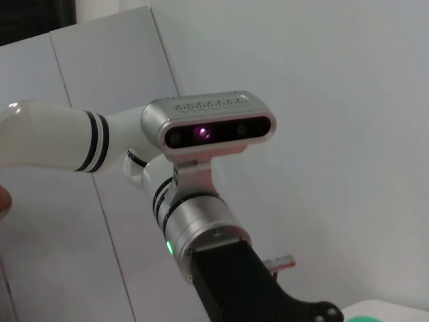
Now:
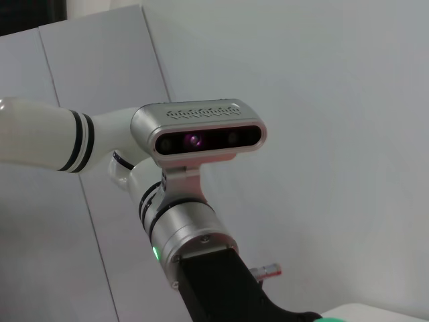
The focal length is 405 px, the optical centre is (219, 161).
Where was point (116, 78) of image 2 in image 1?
[127, 80]
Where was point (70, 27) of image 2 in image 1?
[80, 31]
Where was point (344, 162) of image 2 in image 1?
[357, 156]
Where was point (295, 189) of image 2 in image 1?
[308, 185]
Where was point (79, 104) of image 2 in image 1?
[91, 106]
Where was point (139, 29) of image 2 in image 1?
[147, 31]
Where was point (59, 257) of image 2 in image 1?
[76, 258]
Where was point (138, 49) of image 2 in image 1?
[147, 51]
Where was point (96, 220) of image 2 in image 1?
[111, 221]
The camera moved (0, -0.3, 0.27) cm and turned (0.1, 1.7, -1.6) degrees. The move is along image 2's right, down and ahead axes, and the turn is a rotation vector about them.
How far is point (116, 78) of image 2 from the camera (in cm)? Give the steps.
In image 1: (127, 80)
Lens distortion: small
With the camera's turn undone = (127, 80) rotated by (-0.1, -1.7, 1.6) degrees = (117, 77)
Parallax in x = 117 − 116 = 1 px, too small to triangulate
Depth by eye ≈ 128.6 cm
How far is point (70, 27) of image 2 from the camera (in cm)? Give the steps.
In image 1: (80, 31)
Lens distortion: small
With the camera's turn undone = (80, 31) rotated by (-0.1, -1.7, 1.6) degrees = (70, 26)
Parallax in y = 26 − 27 = -1 px, too small to triangulate
Depth by eye ≈ 127.8 cm
